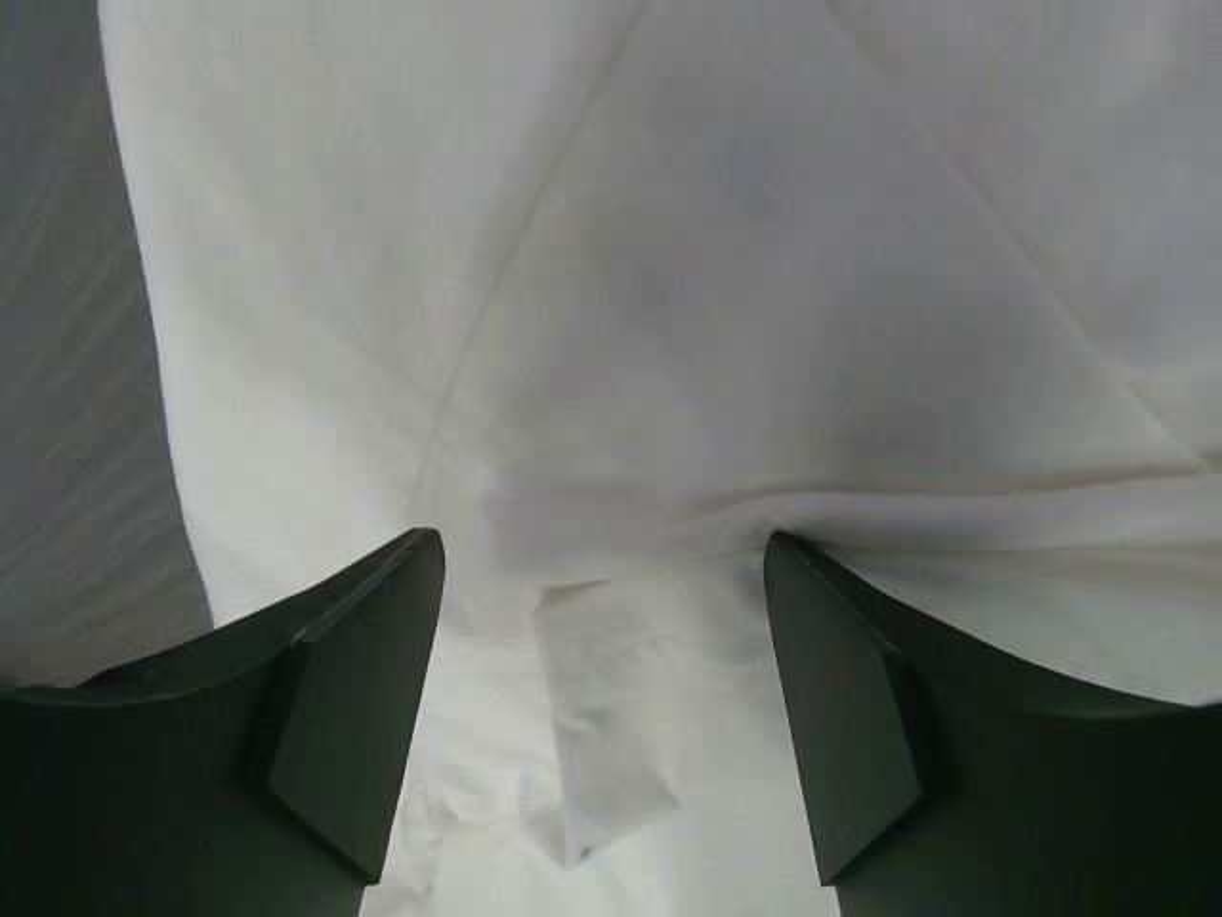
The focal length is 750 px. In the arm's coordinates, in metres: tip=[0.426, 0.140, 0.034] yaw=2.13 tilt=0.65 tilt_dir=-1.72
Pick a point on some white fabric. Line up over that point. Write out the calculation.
White fabric: at (604, 291)
Going straight down, the gripper lands at: (623, 525)
Gap right in the picture ≈ -0.007 m
Gap up in the picture ≈ 0.048 m
Picture right, in the arm's axes = (cos(yaw), sin(yaw)) = (cos(2.13), sin(2.13)) = (-0.531, 0.848)
Picture up, in the arm's axes = (-sin(yaw), cos(yaw)) = (-0.848, -0.531)
Move = gap right · picture right + gap up · picture up = -0.007 · (-0.531, 0.848) + 0.048 · (-0.848, -0.531) = (-0.037, -0.031) m
New position = tip + move = (0.426, 0.140) + (-0.037, -0.031) = (0.389, 0.109) m
Length of the move = √((-0.037)² + (-0.031)²) = 0.048 m
Lined up already (within 0.02 m)? 0.048 ≥ 0.02, so no
